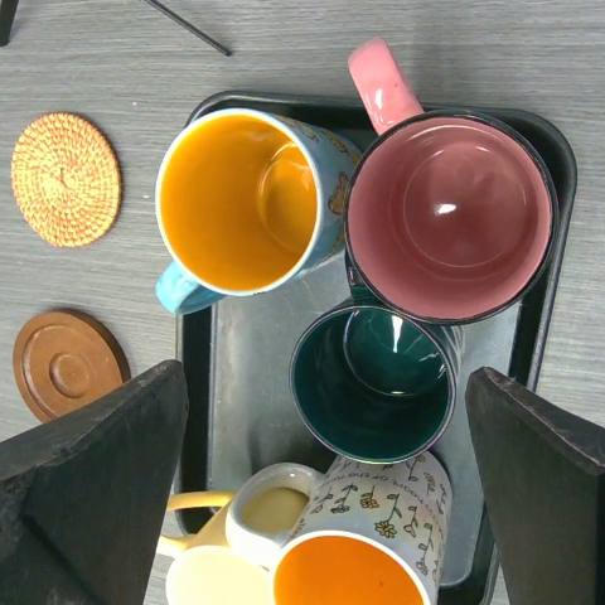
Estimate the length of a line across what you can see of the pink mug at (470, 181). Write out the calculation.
Real span ≈ 7.9 cm
Opposite edges: (353, 179), (552, 184)
Span in pixels = √((552 - 353)² + (184 - 179)²) = 199 px
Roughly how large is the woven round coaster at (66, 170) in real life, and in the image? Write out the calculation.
Real span ≈ 9.7 cm
Opposite edges: (66, 114), (66, 246)
Span in pixels = 246 - 114 = 132 px
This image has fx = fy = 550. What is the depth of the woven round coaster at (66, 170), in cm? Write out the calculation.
Distance = focal length × real span / span in pixels = 550 × 9.7 / 132 = 40.4 cm
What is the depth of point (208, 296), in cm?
31.2
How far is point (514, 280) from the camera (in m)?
0.23
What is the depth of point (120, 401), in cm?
11.1
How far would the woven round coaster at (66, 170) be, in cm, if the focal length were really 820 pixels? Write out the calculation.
Distance = focal length × real span / span in pixels = 820 × 9.7 / 132 = 60.3 cm
